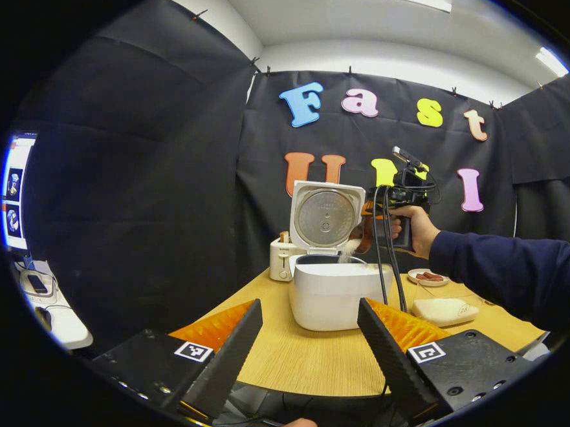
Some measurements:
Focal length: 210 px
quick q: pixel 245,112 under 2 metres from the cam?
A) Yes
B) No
A
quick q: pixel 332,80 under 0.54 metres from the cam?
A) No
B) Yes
A
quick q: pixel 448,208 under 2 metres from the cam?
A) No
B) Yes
B
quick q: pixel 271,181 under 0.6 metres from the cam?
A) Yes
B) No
B
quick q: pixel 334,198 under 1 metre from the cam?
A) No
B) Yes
B
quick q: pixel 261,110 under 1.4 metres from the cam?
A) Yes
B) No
A
